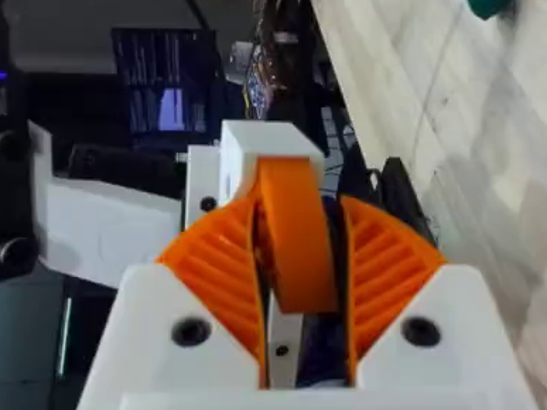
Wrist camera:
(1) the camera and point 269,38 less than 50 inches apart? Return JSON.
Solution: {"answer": true}
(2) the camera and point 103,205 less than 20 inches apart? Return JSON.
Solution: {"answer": true}
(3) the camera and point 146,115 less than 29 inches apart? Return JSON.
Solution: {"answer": false}
